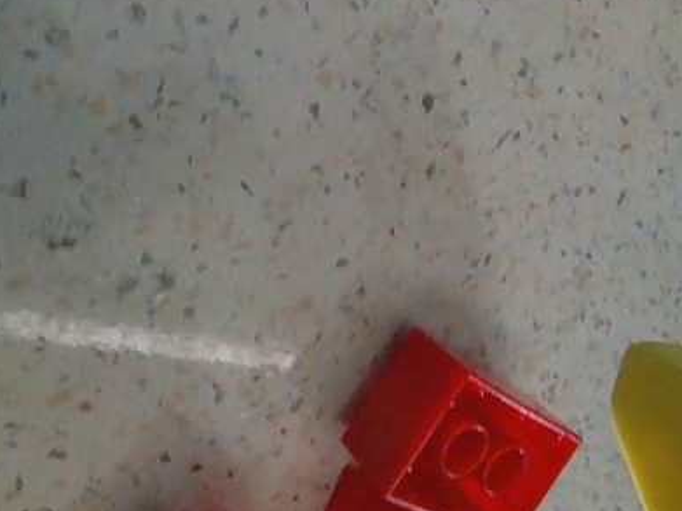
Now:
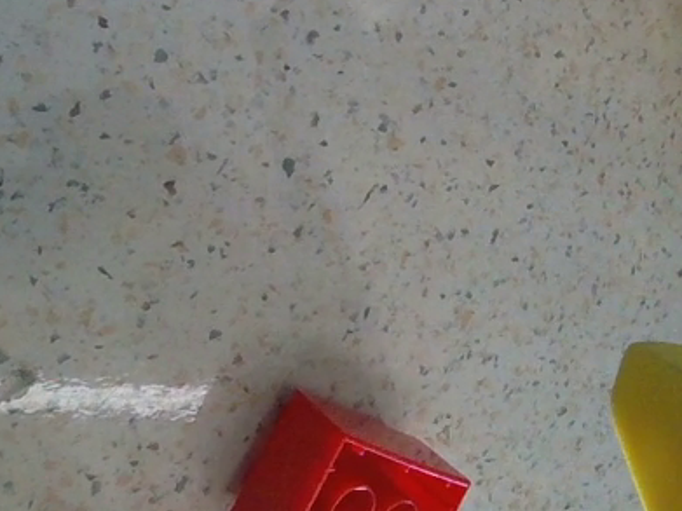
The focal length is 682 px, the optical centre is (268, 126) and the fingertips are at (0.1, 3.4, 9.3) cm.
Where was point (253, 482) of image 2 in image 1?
[366, 412]
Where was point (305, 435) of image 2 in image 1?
[420, 371]
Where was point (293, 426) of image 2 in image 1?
[409, 362]
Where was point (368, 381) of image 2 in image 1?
[482, 329]
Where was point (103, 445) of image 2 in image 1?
[229, 357]
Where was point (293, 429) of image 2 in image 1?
[408, 365]
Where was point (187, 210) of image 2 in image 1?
[328, 135]
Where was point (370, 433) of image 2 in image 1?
[487, 376]
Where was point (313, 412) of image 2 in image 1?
[431, 349]
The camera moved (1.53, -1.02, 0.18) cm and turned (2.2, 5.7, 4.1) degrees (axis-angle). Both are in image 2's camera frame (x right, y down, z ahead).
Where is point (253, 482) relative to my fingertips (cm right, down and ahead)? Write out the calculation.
Match in image 1: (366, 412)
Lens distortion: small
With the camera's turn undone = (366, 412) rotated by (-2.2, -5.7, -4.1) degrees = (320, 435)
Disparity in x = 320 - 253 = 67 px
Pixels from centre = 320 - 268 = 52 px
Depth = (focal length × move right - pixels from centre × move ahead) / disparity = (682 × 1.53 - 52 × 0.18) / 67 = (1043.46 - 9.36) / 67 = 1034.1 / 67 = 15.4 cm
Right of the camera = (x - centre x) × depth / focal length = (253 - 268) × 15.4 / 682 = -0.3 cm
Down from the camera = (y - centre y) × depth / focal length = (482 - 126) × 15.4 / 682 = 8.0 cm
Offset = (right, down, depth) - fingertips = (-0.3, 8.0, 15.4) - (0.1, 3.4, 9.3) = (-0.4, 4.6, 6.1) cm
If I closed now, would that point be between the fingertips? no
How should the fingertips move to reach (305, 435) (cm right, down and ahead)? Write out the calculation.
Match in image 1: (420, 371)
Lens distortion: small
With the camera's turn undone = (420, 371) rotated by (-2.2, -5.7, -4.1) degrees = (370, 387)
Disparity in x = 370 - 305 = 65 px
Pixels from centre = 370 - 268 = 102 px
Depth = (focal length × move right - pixels from centre × move ahead) / disparity = (682 × 1.53 - 102 × 0.18) / 65 = (1043.46 - 18.36) / 65 = 1025.1 / 65 = 15.8 cm
Right of the camera = (x - centre x) × depth / focal length = (305 - 268) × 15.8 / 682 = 0.9 cm
Down from the camera = (y - centre y) × depth / focal length = (435 - 126) × 15.8 / 682 = 7.2 cm
Offset = (right, down, depth) - fingertips = (0.9, 7.2, 15.8) - (0.1, 3.4, 9.3) = (0.8, 3.8, 6.5) cm
If I closed now, would that point be between the fingertips? no
